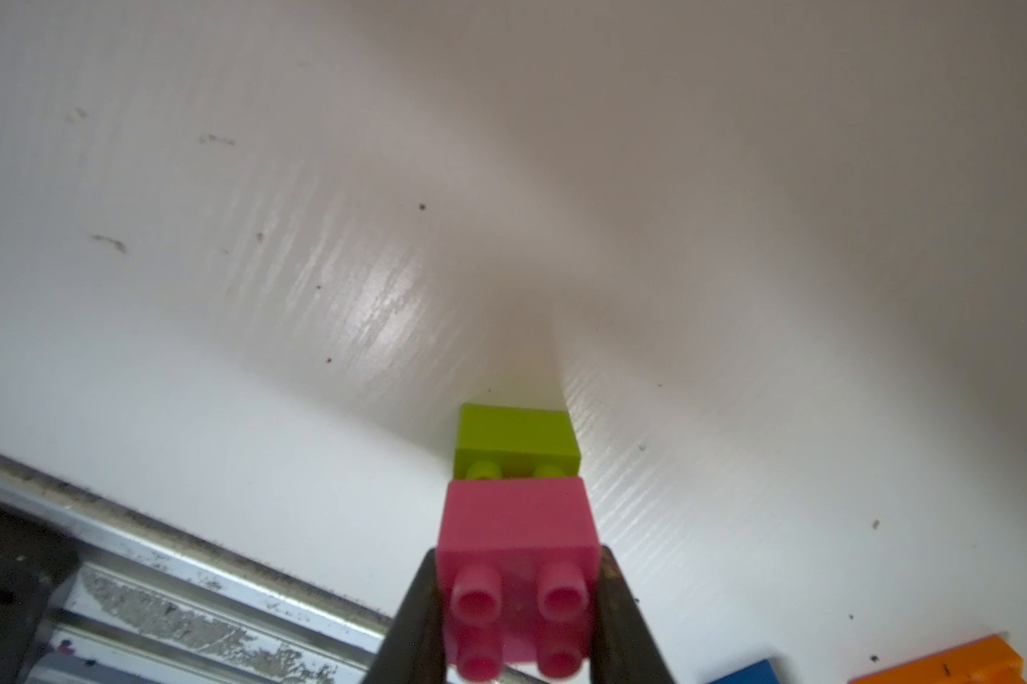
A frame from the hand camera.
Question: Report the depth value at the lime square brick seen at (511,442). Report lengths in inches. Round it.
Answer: 4 in

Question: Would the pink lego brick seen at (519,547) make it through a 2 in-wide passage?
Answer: yes

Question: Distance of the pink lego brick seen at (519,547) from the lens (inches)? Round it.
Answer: 3 in

